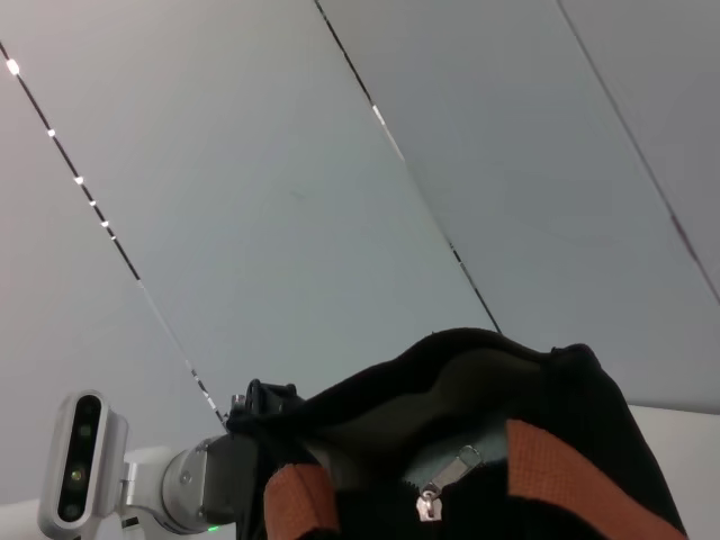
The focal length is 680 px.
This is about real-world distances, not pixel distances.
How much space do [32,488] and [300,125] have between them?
555 mm

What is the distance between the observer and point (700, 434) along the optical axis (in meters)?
0.667

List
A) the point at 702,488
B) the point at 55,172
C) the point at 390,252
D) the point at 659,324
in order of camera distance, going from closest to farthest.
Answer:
the point at 702,488 → the point at 659,324 → the point at 55,172 → the point at 390,252

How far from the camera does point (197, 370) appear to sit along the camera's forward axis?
0.862 metres

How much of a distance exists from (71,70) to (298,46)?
0.291m

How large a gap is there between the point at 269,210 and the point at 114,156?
20.1 cm

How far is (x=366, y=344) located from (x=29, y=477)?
43.5cm

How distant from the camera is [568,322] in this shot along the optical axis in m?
0.835

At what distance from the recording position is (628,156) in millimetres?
635

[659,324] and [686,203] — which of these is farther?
[659,324]

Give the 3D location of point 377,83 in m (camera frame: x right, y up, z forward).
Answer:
(0.013, 0.257, 0.932)

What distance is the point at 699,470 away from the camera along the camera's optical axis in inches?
24.15

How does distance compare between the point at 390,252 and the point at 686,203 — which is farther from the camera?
the point at 390,252

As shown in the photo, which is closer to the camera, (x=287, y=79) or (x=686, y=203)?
(x=686, y=203)

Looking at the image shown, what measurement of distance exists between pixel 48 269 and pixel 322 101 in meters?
0.412

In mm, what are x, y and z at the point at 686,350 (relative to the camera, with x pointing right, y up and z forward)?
(321, -79, 692)

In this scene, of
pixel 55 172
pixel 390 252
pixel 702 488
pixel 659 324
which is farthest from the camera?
pixel 390 252

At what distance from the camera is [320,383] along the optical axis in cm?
91.2

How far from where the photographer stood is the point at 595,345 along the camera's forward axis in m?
0.812

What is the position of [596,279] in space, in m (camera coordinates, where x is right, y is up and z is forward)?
(0.252, -0.009, 0.754)

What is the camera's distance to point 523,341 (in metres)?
0.948

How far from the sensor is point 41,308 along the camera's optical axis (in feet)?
2.651

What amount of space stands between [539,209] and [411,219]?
0.778ft
